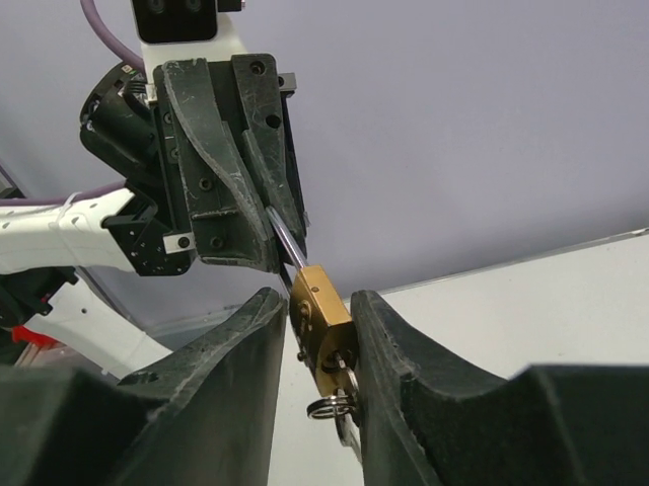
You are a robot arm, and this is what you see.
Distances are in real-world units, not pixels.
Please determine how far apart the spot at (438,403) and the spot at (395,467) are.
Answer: The spot at (438,403) and the spot at (395,467) are 3.2 cm apart.
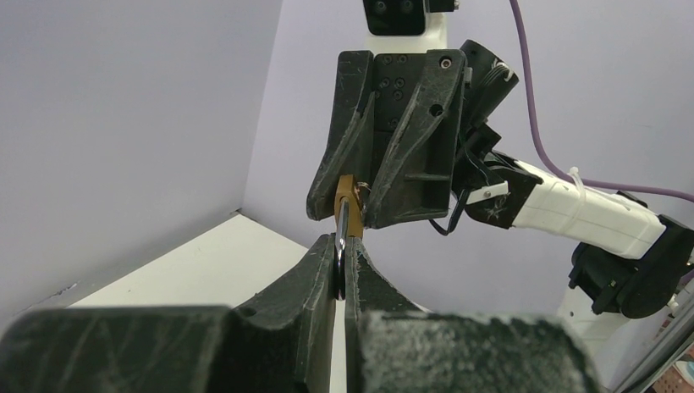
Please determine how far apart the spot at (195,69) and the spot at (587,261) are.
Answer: The spot at (195,69) and the spot at (587,261) are 71.2 cm apart.
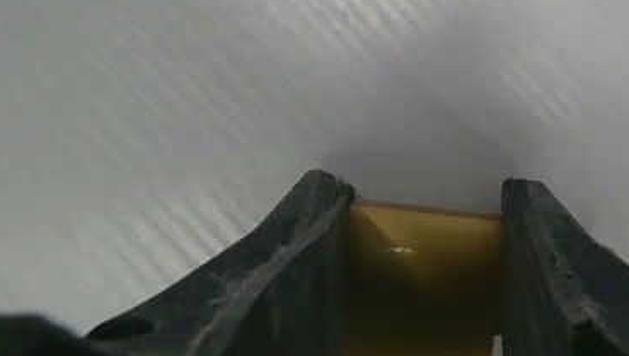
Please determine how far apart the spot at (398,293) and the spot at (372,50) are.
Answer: The spot at (398,293) and the spot at (372,50) are 4.8 cm apart.
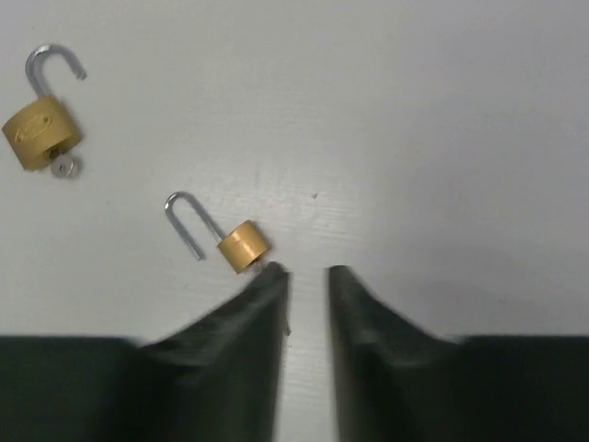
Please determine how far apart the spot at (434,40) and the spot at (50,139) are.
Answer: The spot at (434,40) and the spot at (50,139) are 29.1 cm apart.
